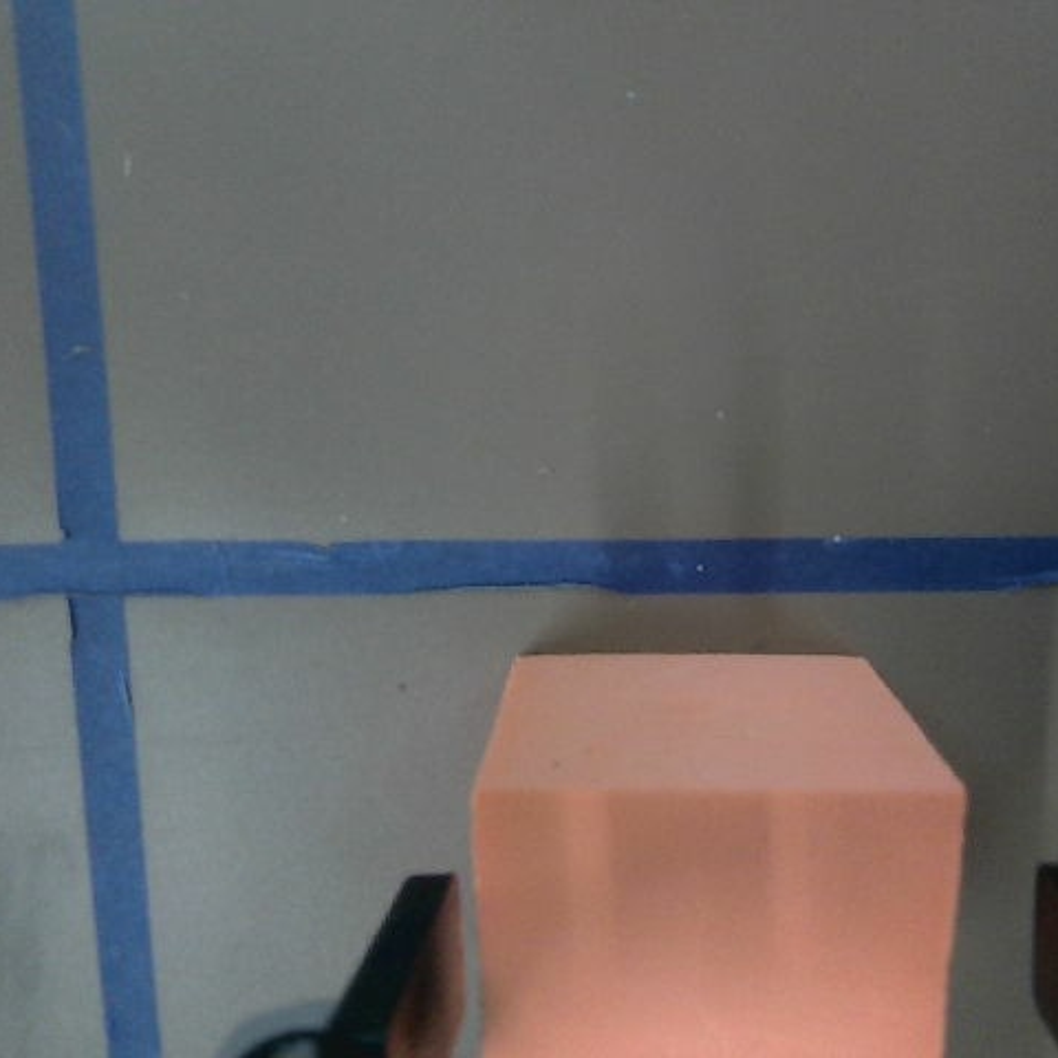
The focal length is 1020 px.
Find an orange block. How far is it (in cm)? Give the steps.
Location: (717, 836)
Opposite edges: (474, 856), (959, 856)
Span in pixels = 959 - 474 = 485 px
Real span ~ 6.0 cm
Distance from the camera = focal length * real span / span in pixels = 1020 * 6.0 / 485 = 12.6 cm
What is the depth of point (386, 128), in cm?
16.9
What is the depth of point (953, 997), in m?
0.20
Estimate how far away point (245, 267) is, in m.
0.17
